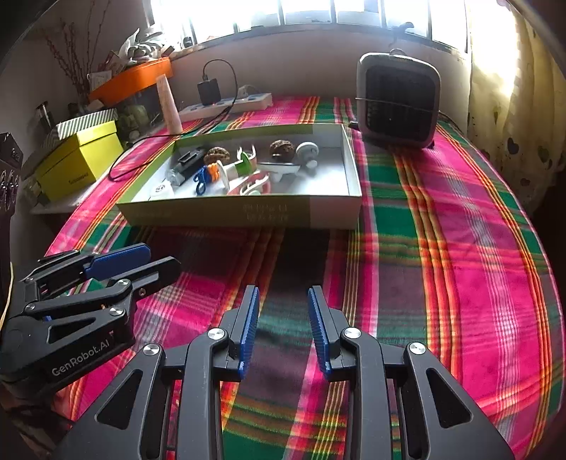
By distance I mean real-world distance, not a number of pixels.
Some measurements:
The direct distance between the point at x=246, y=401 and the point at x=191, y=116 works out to 22.7 inches.
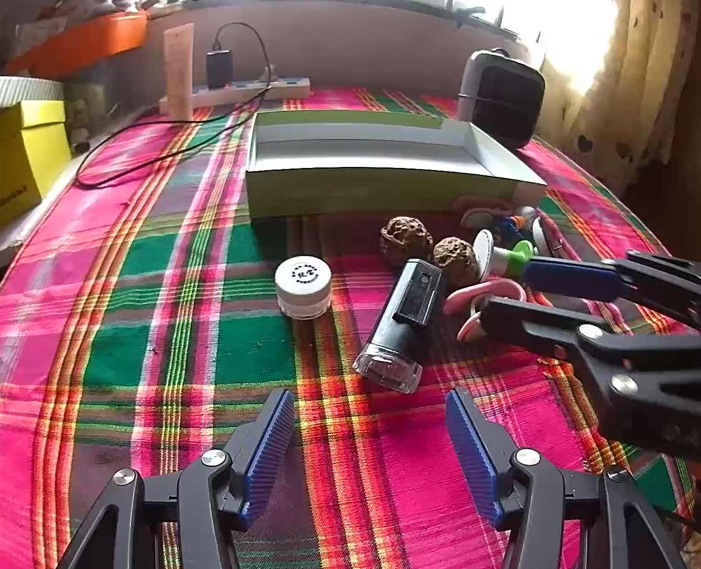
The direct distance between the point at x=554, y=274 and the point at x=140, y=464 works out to 8.2 inches.
